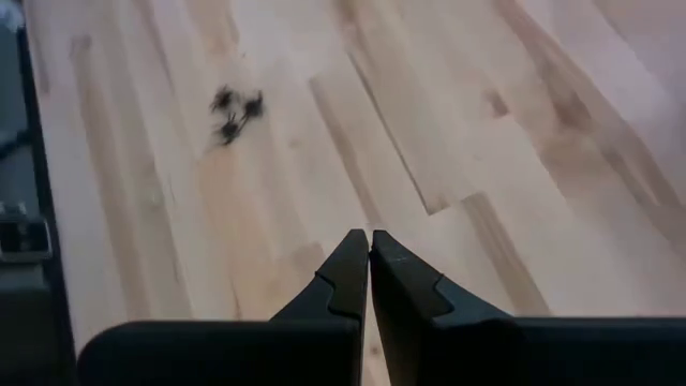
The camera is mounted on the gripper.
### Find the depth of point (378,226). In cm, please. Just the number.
27.2

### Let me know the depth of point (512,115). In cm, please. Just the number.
25.6

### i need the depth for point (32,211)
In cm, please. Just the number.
37.3

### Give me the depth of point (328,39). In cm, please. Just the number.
31.6

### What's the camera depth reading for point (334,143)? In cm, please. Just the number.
29.6

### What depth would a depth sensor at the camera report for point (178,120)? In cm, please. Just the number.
35.2

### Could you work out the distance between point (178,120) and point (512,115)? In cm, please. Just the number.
30.7

